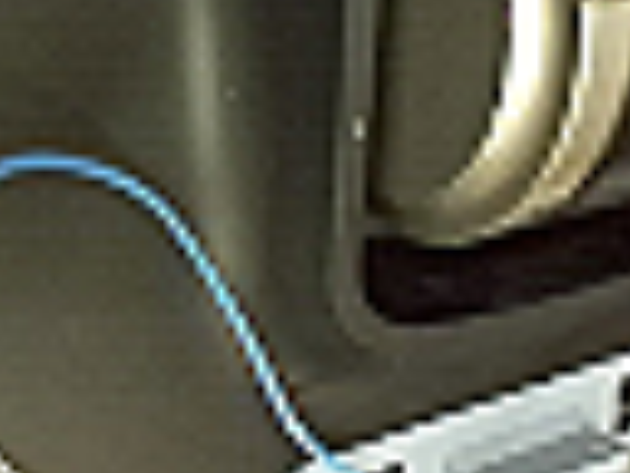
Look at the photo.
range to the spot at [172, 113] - 10.0 inches
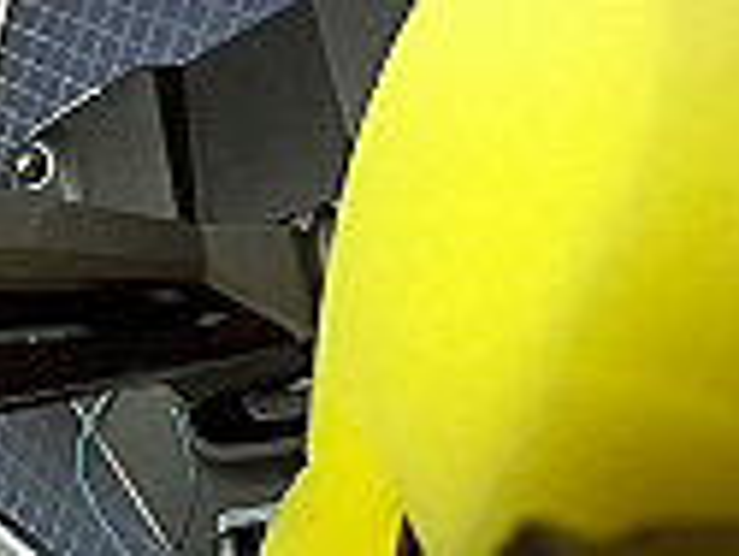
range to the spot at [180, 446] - 18.8 inches
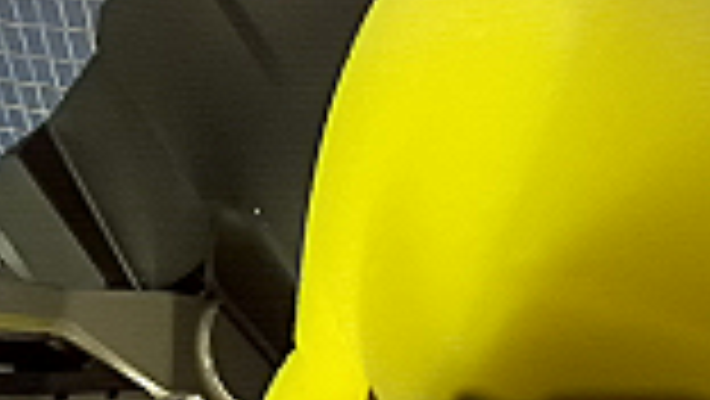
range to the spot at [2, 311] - 9.5 inches
